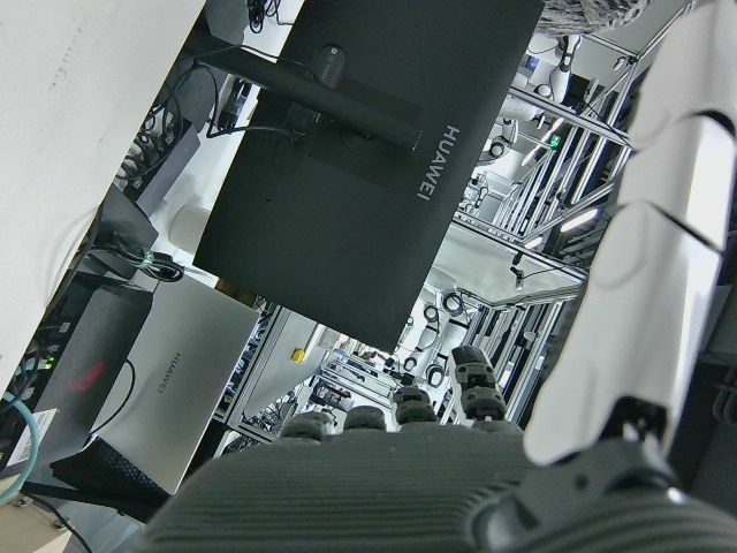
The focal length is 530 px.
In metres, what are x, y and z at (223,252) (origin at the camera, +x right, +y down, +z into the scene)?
(-0.207, -0.039, 0.759)

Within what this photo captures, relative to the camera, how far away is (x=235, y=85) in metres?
0.870

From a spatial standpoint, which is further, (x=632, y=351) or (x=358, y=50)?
(x=358, y=50)

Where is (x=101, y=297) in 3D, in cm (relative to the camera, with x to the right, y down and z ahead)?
(-34.1, 2.2, 67.8)

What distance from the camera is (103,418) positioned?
89.7 cm

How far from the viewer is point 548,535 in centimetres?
7.2

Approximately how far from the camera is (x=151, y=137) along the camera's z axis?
0.702 metres

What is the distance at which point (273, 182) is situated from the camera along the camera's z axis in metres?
0.747

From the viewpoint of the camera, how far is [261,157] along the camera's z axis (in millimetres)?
751

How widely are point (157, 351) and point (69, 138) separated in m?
0.502

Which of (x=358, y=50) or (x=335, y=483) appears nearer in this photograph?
(x=335, y=483)

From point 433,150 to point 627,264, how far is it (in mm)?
672

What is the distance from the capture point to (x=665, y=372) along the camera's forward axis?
73mm

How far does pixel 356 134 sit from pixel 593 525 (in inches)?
27.86

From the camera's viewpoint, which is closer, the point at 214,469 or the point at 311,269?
the point at 214,469

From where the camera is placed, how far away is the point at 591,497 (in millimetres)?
71

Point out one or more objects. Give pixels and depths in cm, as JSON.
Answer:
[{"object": "black monitor", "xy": [369, 151], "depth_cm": 73.3}]
